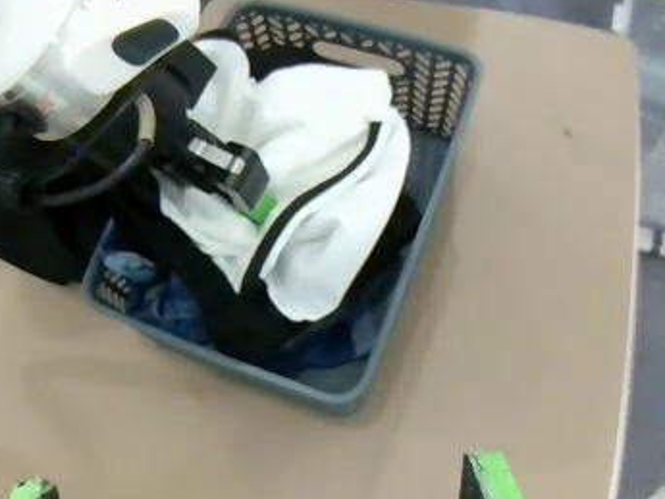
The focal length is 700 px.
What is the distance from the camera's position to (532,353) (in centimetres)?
57.9

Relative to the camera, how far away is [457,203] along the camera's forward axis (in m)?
0.636

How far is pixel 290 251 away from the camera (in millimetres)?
477

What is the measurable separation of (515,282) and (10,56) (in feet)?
1.477

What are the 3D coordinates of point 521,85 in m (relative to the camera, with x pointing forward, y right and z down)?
(0.682, 0.191, -0.167)

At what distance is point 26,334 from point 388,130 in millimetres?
385

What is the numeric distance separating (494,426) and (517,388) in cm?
3.9

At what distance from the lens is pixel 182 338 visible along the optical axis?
19.15 inches

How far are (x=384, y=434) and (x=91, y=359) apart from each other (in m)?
0.270

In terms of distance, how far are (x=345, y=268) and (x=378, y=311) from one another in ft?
0.375

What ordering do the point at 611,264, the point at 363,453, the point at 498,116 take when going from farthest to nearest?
the point at 498,116
the point at 611,264
the point at 363,453

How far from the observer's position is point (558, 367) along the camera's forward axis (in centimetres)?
57.2

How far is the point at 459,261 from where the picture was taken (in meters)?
0.614

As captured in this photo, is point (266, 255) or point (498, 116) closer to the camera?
point (266, 255)

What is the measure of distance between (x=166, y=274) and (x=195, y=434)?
0.156m

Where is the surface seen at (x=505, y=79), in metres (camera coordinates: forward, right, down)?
(0.686, 0.176, -0.173)

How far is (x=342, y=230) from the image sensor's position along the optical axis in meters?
0.485

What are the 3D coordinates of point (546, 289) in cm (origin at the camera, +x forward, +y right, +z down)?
(59.9, 18.9, 3.4)

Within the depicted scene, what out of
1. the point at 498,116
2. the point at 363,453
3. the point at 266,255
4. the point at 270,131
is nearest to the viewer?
the point at 266,255

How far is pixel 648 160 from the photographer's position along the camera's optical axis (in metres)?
1.287

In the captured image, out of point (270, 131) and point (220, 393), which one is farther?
point (220, 393)

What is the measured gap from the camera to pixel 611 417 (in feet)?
1.809

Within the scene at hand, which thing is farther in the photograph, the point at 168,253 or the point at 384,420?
the point at 384,420
